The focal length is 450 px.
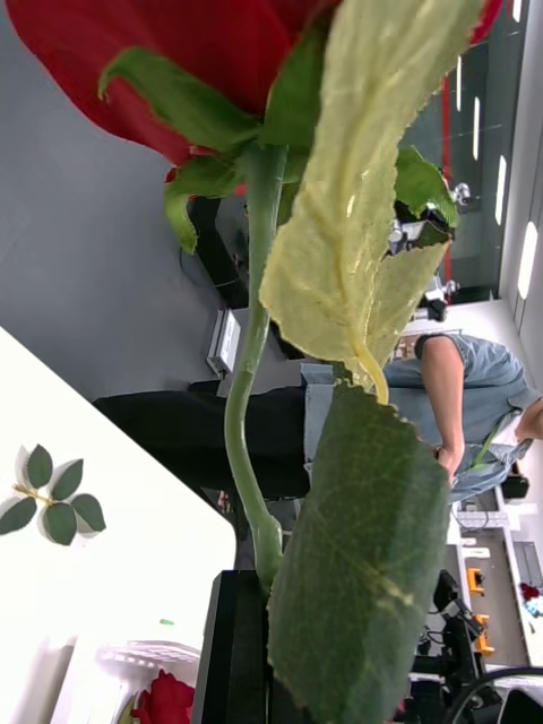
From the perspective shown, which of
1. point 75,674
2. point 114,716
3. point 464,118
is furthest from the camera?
point 464,118

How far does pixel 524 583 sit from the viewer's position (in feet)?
14.31

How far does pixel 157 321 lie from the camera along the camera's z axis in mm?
2094

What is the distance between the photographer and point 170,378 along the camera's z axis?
7.030 ft

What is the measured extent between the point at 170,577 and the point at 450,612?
71.6 centimetres

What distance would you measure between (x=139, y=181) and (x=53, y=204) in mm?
622

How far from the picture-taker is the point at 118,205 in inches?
74.52

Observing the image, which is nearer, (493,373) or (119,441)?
(119,441)

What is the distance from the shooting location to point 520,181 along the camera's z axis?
502.0 centimetres

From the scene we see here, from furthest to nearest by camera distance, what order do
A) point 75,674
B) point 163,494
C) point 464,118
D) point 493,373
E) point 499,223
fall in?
point 499,223 → point 464,118 → point 493,373 → point 163,494 → point 75,674

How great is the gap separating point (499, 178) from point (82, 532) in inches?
236.28

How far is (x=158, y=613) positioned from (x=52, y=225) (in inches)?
53.05

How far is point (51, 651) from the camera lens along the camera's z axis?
0.46 meters

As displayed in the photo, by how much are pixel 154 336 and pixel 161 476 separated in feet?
4.71

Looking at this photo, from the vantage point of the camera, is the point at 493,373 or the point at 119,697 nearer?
the point at 119,697

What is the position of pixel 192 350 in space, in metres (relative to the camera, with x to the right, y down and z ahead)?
(-0.408, -0.065, 2.385)

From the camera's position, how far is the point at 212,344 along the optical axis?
2606 millimetres

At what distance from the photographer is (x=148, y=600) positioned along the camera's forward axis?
0.63 meters

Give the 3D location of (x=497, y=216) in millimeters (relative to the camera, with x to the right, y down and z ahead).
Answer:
(2859, -1829, 5518)

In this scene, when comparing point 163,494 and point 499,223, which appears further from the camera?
point 499,223

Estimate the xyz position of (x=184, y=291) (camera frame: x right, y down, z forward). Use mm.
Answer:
(-449, -380, 2373)

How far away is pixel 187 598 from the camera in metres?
0.72

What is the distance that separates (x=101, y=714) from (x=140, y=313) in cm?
163.6
